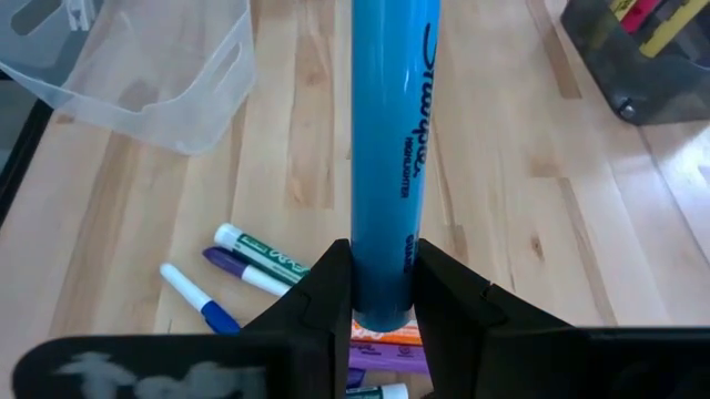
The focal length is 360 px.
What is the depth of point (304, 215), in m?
0.308
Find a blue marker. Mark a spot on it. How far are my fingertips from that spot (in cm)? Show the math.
Where the fingertips would meet: at (387, 258), depth: about 10.9 cm
Blue marker: at (395, 23), depth: about 6.6 cm
Forward = object depth - fingertip depth = 6.6 - 10.9 = -4.3 cm
Right of the fingertips: about -0.3 cm
Down from the fingertips: about -5.0 cm
Distance = sqrt(forward^2 + right^2 + down^2) = sqrt((-4.3)^2 + (-0.3)^2 + (-5.0)^2) = 6.6 cm
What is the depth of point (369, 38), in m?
0.069
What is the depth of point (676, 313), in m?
0.282
